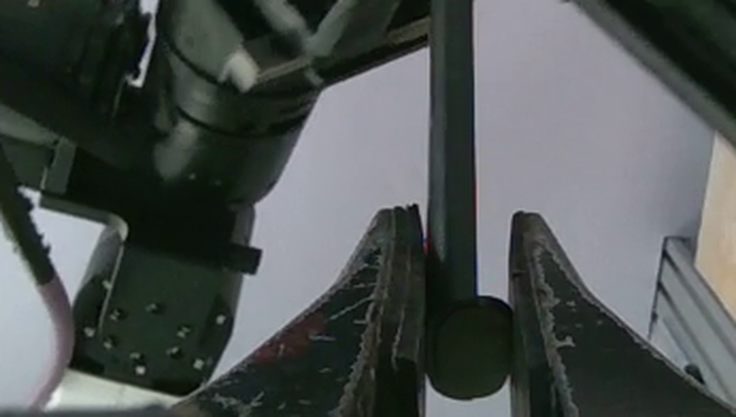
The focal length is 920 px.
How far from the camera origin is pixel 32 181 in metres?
0.326

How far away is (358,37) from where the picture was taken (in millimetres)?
224

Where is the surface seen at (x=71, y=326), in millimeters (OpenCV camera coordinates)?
(-101, 40, 342)

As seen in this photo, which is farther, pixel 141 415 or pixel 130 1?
pixel 130 1

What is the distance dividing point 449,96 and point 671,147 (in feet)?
2.104

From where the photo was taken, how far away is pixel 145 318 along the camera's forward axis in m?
0.348

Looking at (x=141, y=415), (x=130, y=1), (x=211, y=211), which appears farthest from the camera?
(x=211, y=211)

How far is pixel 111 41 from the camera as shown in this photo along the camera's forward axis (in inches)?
11.91

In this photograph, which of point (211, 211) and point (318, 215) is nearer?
point (211, 211)

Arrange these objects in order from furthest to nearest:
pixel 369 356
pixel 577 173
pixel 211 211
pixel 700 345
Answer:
pixel 577 173 → pixel 700 345 → pixel 211 211 → pixel 369 356

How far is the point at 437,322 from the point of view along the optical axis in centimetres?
12.3

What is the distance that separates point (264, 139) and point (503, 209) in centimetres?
47.4

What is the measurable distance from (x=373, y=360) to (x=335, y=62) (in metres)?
0.152

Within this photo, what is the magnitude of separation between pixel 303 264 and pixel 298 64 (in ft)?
1.817

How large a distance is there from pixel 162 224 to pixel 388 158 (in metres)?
0.417

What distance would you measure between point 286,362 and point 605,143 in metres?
0.680

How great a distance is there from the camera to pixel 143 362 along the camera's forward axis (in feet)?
1.176

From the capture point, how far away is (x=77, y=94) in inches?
11.96

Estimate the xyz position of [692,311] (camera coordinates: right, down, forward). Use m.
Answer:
(0.251, 0.080, 0.696)

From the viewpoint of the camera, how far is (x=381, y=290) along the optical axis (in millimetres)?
107

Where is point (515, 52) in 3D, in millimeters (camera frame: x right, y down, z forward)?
(116, -122, 706)

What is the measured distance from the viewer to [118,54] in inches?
12.04
